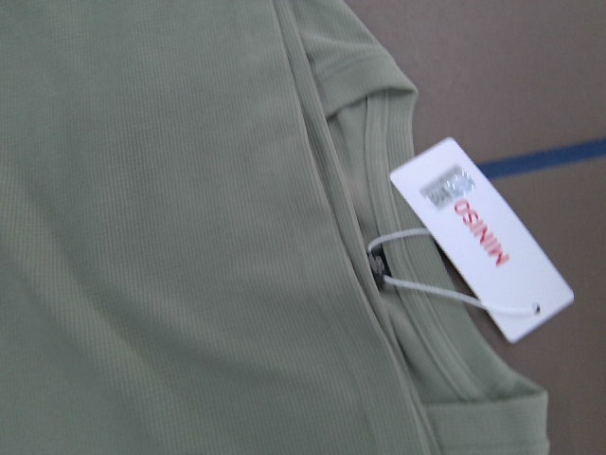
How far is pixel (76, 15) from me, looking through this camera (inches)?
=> I'd estimate 10.2 inches.
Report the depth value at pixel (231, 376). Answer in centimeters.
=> I'd say 20.8 centimeters.
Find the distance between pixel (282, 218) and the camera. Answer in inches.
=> 8.6 inches from the camera.
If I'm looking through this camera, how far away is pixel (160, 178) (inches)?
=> 9.1 inches, roughly.
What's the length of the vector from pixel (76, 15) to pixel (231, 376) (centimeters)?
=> About 22.6 centimeters.
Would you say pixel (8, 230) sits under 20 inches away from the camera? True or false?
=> True
